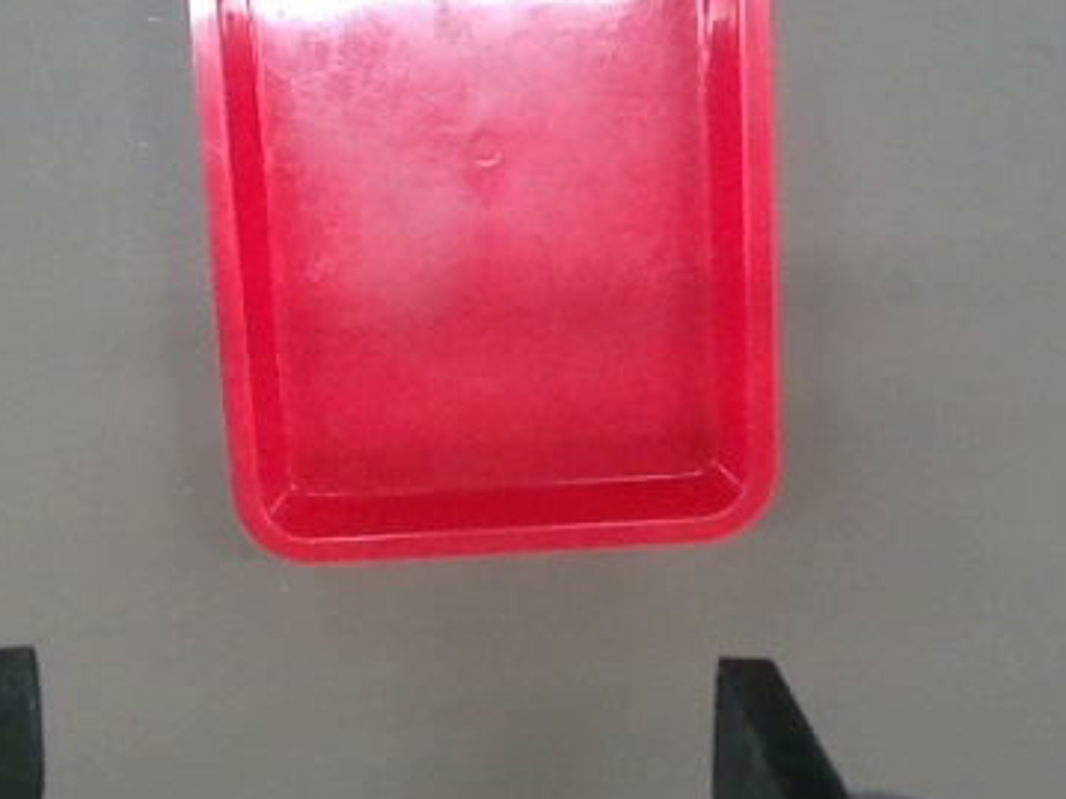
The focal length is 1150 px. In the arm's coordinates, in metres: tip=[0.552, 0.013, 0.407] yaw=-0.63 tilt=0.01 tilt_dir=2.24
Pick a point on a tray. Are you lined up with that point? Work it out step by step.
Tray: at (479, 63)
Where the gripper would land: (446, 290)
Gap right in the picture ≈ 0.017 m
Gap up in the picture ≈ 0.110 m
Picture right, in the arm's axes = (cos(yaw), sin(yaw)) = (cos(-0.63), sin(-0.63)) = (0.808, -0.589)
Picture up, in the arm's axes = (-sin(yaw), cos(yaw)) = (0.589, 0.808)
Move = gap right * picture right + gap up * picture up = 0.017 * (0.808, -0.589) + 0.110 * (0.589, 0.808) = (0.079, 0.079) m
Target = tip + move = (0.552, 0.013) + (0.079, 0.079) = (0.631, 0.092) m
Length of the move = sqrt(0.079^2 + 0.079^2) = 0.112 m
Lined up (within 0.02 m)? 0.112 >= 0.02, so no
